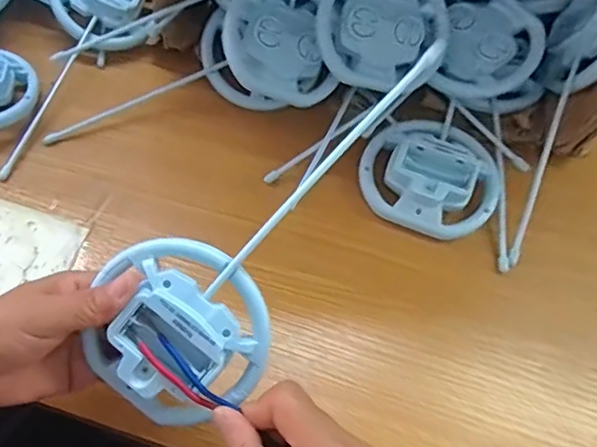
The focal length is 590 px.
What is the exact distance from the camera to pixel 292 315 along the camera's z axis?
1.394 feet

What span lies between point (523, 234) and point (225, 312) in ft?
0.896

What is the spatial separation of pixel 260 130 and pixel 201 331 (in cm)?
26.7

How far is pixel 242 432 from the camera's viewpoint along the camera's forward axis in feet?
0.960

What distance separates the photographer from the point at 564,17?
551mm

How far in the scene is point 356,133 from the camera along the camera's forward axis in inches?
12.52

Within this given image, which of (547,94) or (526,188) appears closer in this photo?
(526,188)

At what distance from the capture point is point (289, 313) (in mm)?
425

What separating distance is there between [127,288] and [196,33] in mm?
316

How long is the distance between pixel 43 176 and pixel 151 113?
0.108 meters

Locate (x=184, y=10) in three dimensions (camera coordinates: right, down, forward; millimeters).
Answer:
(-101, -186, 512)

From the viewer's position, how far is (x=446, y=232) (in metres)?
0.481

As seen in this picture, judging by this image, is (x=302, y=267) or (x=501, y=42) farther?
(x=501, y=42)

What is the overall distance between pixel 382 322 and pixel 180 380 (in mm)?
181

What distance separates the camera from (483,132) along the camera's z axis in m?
0.525

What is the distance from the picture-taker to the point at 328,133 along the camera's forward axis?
1.624ft

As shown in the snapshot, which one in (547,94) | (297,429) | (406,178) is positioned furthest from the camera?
(547,94)

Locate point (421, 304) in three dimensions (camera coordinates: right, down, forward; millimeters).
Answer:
(86, 61, 455)

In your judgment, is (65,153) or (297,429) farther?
(65,153)

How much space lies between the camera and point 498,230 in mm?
489

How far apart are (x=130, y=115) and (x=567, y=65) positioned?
0.361 meters

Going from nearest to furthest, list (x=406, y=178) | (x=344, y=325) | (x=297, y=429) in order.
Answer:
(x=297, y=429)
(x=344, y=325)
(x=406, y=178)

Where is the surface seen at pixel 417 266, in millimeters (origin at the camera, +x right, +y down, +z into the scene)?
(86, 33, 472)
